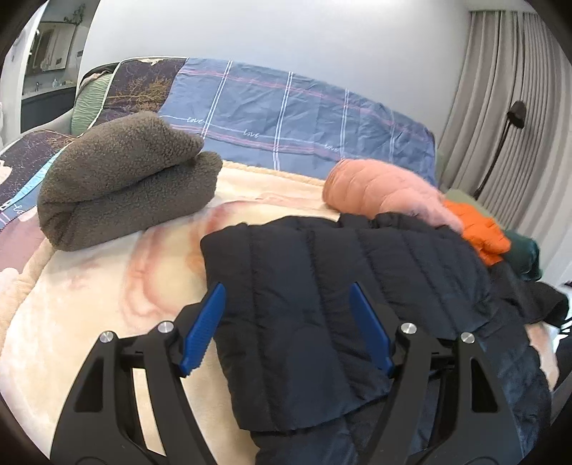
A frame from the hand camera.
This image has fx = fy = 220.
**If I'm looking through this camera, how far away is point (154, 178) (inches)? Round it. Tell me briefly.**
It's roughly 9 inches from the lens.

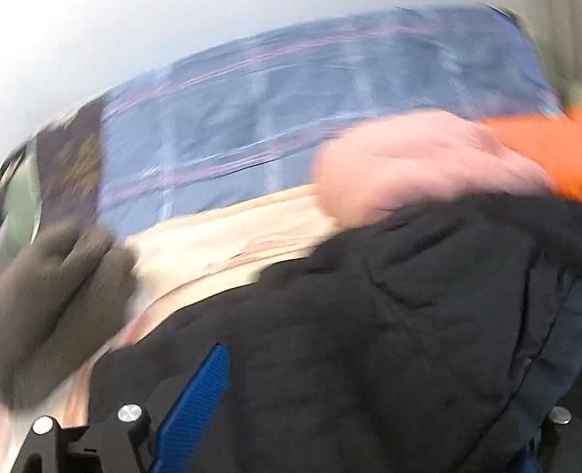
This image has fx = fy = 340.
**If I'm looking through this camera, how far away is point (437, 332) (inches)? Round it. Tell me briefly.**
It's roughly 6 inches from the lens.

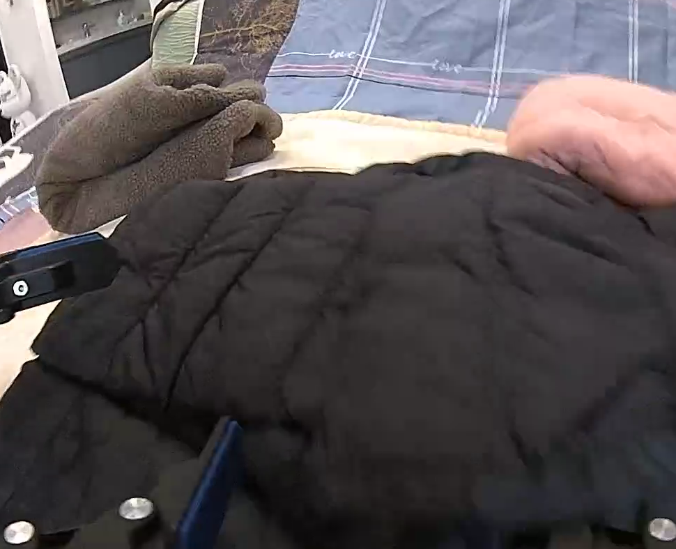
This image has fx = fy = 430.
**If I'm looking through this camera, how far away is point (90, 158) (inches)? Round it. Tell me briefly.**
It's roughly 15 inches from the lens.

